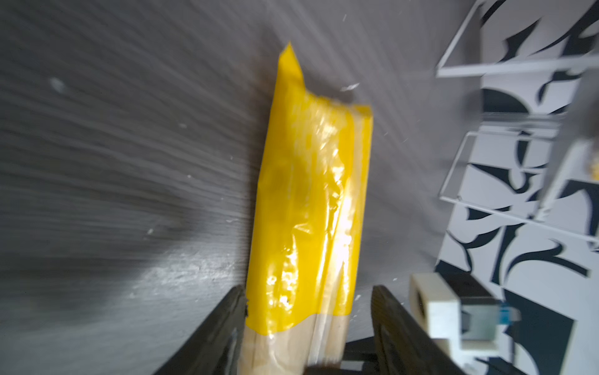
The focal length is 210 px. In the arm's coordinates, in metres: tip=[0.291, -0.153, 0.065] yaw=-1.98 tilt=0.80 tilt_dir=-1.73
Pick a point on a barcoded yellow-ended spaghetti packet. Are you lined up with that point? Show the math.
Barcoded yellow-ended spaghetti packet: pixel (302, 270)
Going straight down, the gripper lands at: (264, 266)
Offset right in the picture ≈ 0.020 m
Offset up in the picture ≈ -0.008 m
Picture right, in the arm's axes = (cos(yaw), sin(yaw)) = (cos(-1.98), sin(-1.98)) = (-0.398, -0.917)
Picture up, in the arm's axes = (-sin(yaw), cos(yaw)) = (0.917, -0.398)
Move = offset right * picture right + offset up * picture up = 0.020 * (-0.398, -0.917) + (-0.008) * (0.917, -0.398) = (-0.015, -0.015) m
Target = tip + move = (0.291, -0.153) + (-0.015, -0.015) = (0.276, -0.168) m
Length of the move = sqrt((-0.015)^2 + (-0.015)^2) = 0.021 m
Lined up (within 0.02 m)? 0.021 >= 0.02, so no
